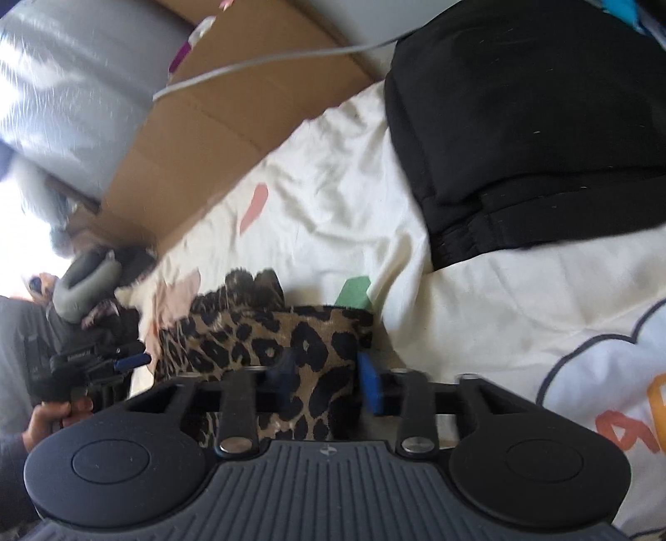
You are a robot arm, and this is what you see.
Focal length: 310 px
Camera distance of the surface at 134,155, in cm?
50.4 centimetres.
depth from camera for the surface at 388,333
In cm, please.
18.5 centimetres.
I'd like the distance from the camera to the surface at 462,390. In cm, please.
8.0 centimetres.
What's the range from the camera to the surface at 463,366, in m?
0.154 metres.
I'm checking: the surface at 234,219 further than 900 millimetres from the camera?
Nope.
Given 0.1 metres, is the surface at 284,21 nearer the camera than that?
Nope.
